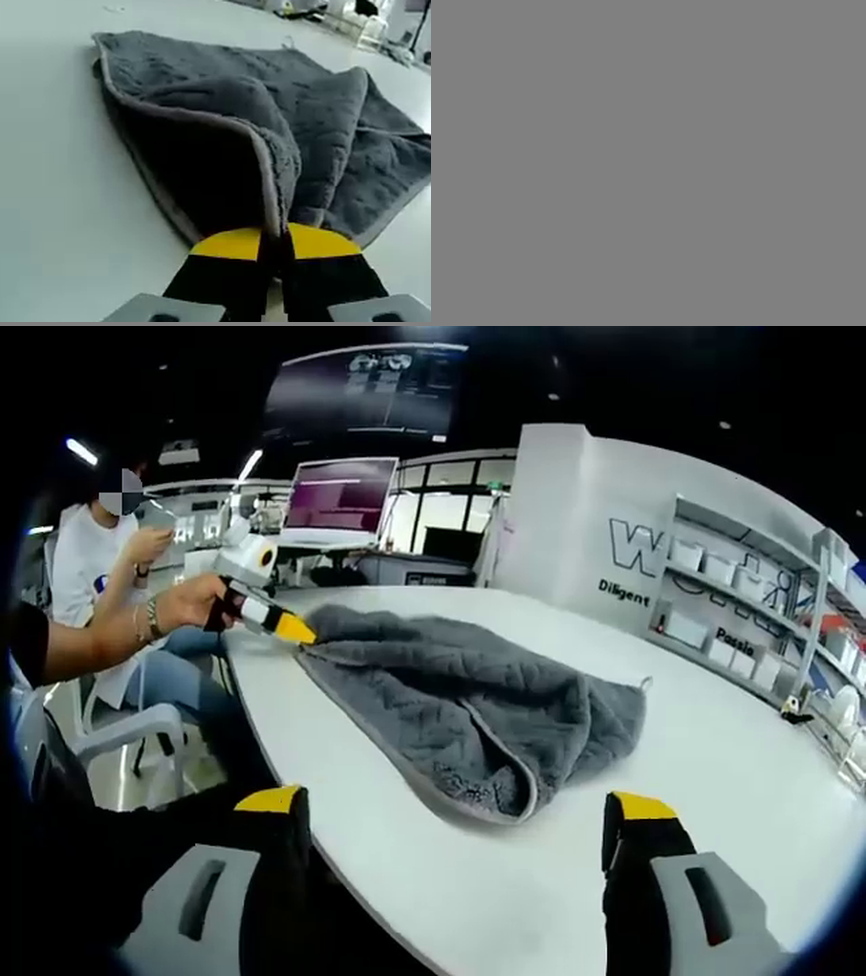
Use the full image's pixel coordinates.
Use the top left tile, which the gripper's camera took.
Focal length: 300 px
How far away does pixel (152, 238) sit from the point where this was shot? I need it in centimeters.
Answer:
13.0 cm.
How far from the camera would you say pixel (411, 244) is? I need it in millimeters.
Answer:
161 mm.
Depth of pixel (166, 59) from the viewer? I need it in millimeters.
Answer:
284 mm.
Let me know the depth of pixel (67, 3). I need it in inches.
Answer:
16.4 in.
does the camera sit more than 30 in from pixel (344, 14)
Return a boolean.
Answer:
True
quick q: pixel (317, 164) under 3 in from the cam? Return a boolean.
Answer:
False
